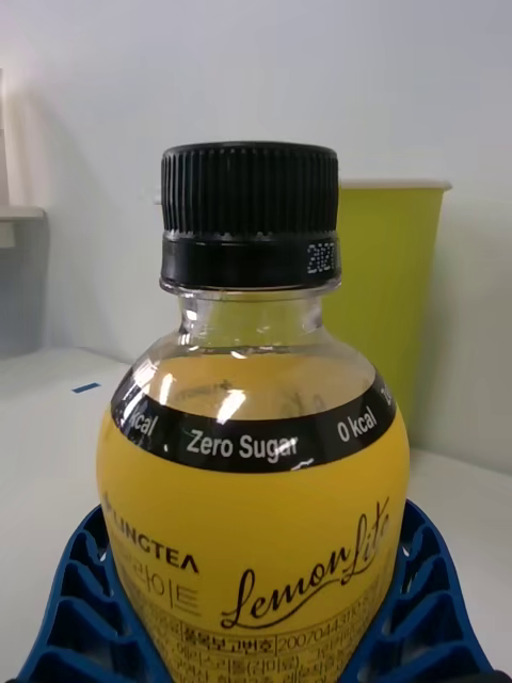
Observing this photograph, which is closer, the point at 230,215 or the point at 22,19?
the point at 230,215

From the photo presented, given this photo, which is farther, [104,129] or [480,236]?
[104,129]

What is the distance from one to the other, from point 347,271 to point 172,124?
40.1cm

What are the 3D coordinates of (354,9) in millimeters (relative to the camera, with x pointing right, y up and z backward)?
(82, 275, -342)

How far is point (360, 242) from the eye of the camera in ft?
0.73

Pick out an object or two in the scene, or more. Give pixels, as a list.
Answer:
- bottle (251, 458)

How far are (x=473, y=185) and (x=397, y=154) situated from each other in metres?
0.07

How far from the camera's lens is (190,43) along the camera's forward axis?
466mm

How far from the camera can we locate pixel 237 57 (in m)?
0.43

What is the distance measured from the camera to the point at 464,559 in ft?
0.87

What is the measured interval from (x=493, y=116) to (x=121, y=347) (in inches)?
23.89

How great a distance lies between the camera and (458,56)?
301mm

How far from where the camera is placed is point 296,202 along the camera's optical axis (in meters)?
0.08

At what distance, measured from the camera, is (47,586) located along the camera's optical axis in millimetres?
259

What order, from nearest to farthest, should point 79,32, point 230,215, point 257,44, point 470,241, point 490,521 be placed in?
point 230,215 < point 490,521 < point 470,241 < point 257,44 < point 79,32

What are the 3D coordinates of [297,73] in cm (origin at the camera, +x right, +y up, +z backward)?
(4.0, 25.2, -38.8)

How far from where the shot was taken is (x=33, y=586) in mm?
259

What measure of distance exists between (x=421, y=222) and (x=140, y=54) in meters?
0.47
